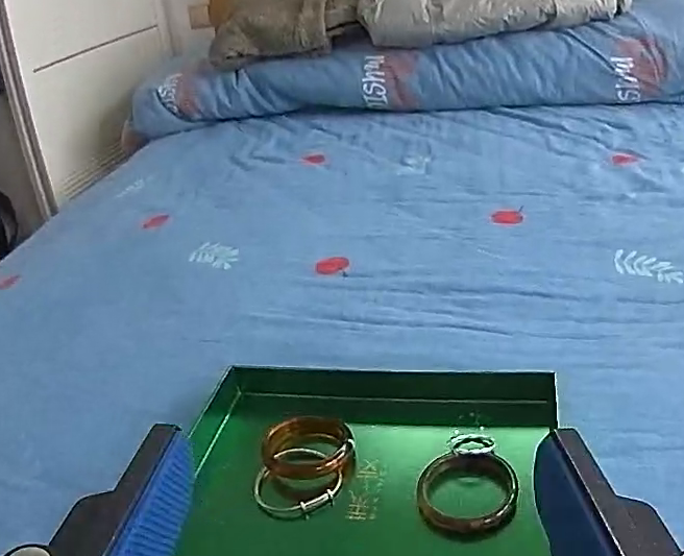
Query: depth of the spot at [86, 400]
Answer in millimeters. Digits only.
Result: 633
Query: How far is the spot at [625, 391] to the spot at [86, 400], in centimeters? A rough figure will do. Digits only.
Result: 53
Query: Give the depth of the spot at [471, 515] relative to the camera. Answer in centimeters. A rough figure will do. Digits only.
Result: 44
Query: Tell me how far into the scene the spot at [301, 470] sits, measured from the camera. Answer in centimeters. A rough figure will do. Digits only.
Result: 48
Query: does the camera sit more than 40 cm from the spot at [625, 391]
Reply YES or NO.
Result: YES
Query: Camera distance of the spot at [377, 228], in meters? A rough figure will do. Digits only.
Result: 0.89
